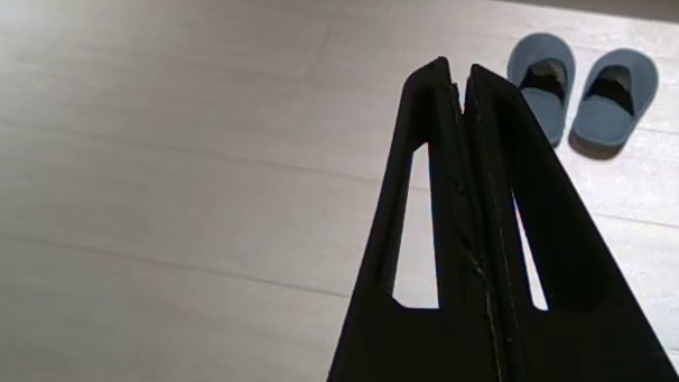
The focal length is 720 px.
Which is the far one, the point at column 42, row 361 or the point at column 229, row 175? The point at column 229, row 175
The point at column 606, row 160 — depth? 105.3 centimeters
how far between the point at column 660, row 277 and the point at column 587, row 38 52.1 centimeters
